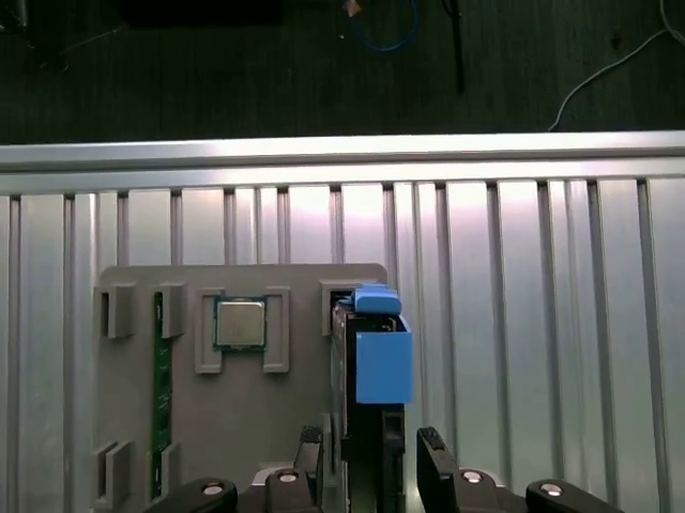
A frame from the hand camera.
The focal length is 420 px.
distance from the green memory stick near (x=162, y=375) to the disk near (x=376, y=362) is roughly 7.5 inches
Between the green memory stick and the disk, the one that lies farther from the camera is the green memory stick.
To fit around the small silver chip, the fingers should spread 1.3 inches.
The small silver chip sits 11.4 inches from the camera.
